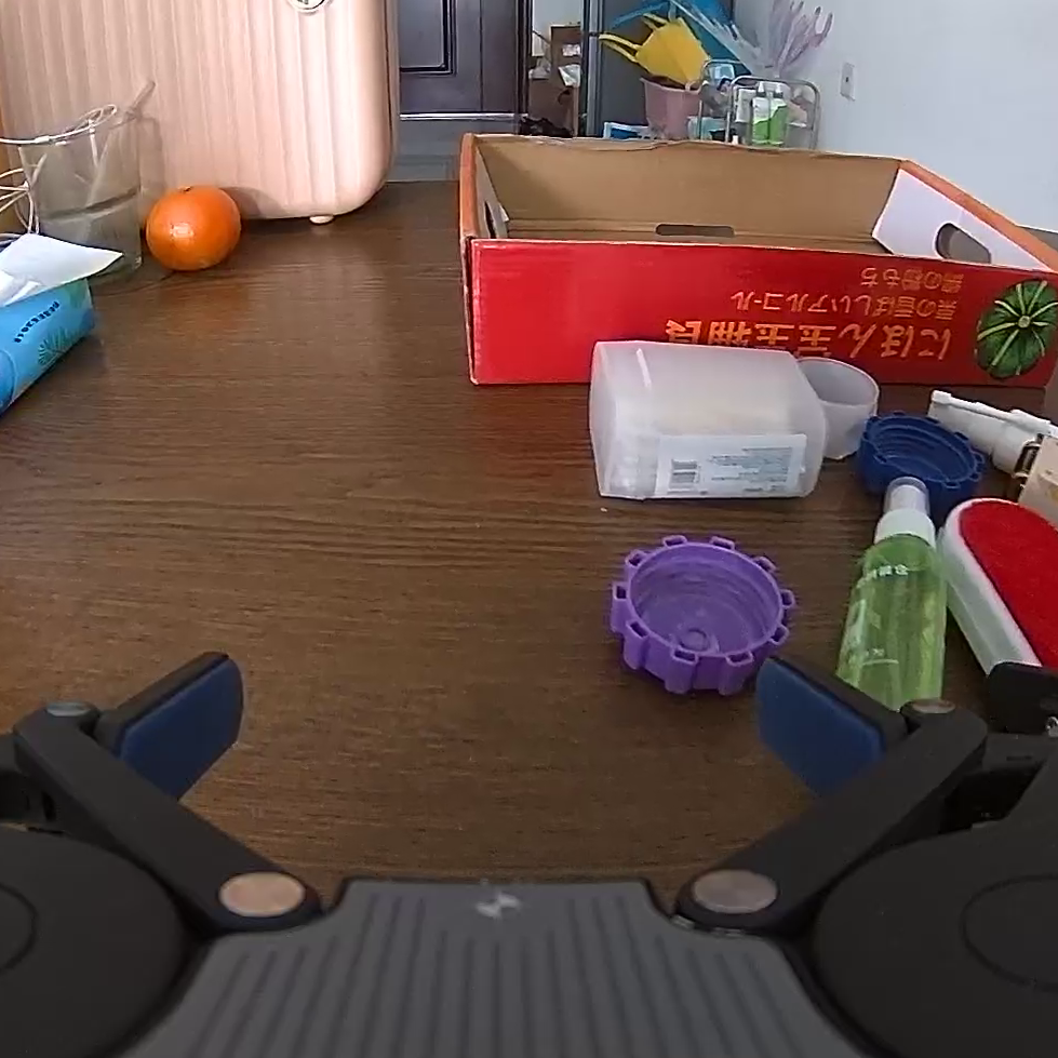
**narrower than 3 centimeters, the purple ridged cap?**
No

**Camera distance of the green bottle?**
20.6 centimeters

